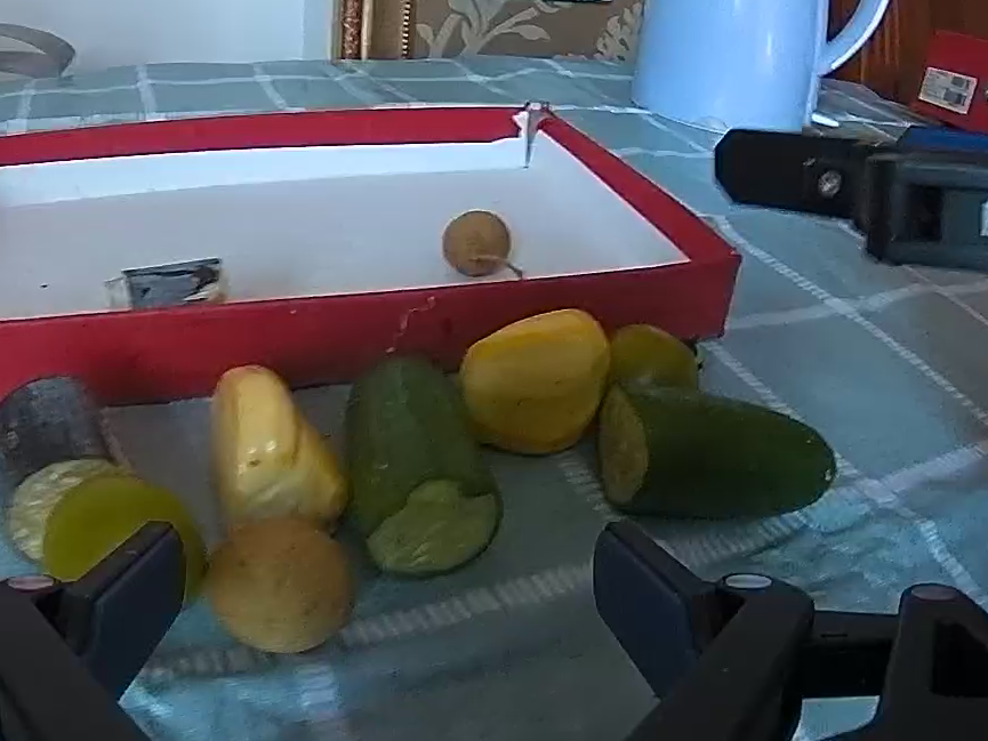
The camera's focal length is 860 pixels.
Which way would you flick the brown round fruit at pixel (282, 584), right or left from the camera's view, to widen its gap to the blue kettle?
Left.
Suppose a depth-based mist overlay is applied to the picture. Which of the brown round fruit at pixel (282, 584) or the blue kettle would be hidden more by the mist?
The blue kettle.
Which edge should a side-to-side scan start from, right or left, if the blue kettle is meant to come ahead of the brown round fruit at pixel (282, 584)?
Right.
